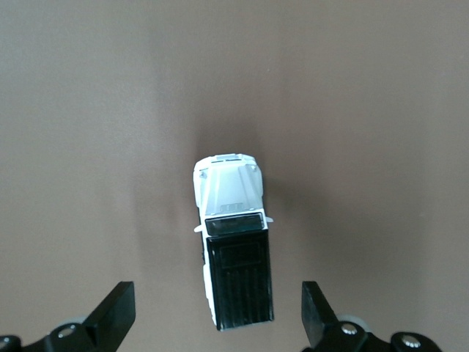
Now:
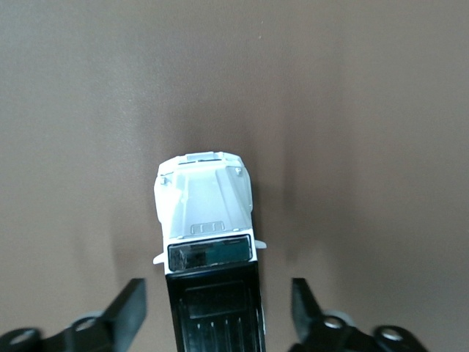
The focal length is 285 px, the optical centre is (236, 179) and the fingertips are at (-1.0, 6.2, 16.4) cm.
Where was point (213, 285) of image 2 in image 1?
[238, 245]
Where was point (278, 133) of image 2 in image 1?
[278, 137]
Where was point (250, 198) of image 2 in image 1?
[261, 187]
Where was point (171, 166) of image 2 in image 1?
[206, 164]
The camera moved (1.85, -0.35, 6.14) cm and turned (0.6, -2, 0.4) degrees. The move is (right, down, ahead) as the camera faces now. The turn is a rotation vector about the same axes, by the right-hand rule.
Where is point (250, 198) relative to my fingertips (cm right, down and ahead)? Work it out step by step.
In image 1: (261, 187)
Lens distortion: small
Corrected for the turn = (261, 187) rotated by (-0.6, 2, -0.4) degrees = (271, 190)
Shift in x = 271 - 250 = 21 px
Pixels from centre = 271 - 236 = 35 px
Depth = (focal length * move right - pixels from centre * move ahead) / shift = (285 * 1.85 - 35 * 6.14) / 21 = (527.25 - 214.9) / 21 = 312.35 / 21 = 14.9 cm
Right of the camera = (x - centre x) * depth / focal length = (250 - 236) * 14.9 / 285 = 0.7 cm
Down from the camera = (y - centre y) * depth / focal length = (198 - 179) * 14.9 / 285 = 1.0 cm
From the fingertips = (right, down, depth) - fingertips = (0.7, 1.0, 14.9) - (-1.0, 6.2, 16.4) = (1.7, -5.2, -1.5) cm
Would closing now pinch that exact spot? no
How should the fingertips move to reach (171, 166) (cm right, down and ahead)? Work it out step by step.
In image 1: (206, 164)
Lens distortion: small
Corrected for the turn = (206, 164) rotated by (-0.6, 2, -0.4) degrees = (216, 167)
Shift in x = 216 - 171 = 45 px
Pixels from centre = 216 - 236 = -20 px
Depth = (focal length * move right - pixels from centre * move ahead) / shift = (285 * 1.85 - (-20) * 6.14) / 45 = (527.25 - (-122.8)) / 45 = 650.05 / 45 = 14.4 cm
Right of the camera = (x - centre x) * depth / focal length = (171 - 236) * 14.4 / 285 = -3.3 cm
Down from the camera = (y - centre y) * depth / focal length = (166 - 179) * 14.4 / 285 = -0.7 cm
From the fingertips = (right, down, depth) - fingertips = (-3.3, -0.7, 14.4) - (-1.0, 6.2, 16.4) = (-2.3, -6.9, -2.0) cm
Would closing now pinch that exact spot? no
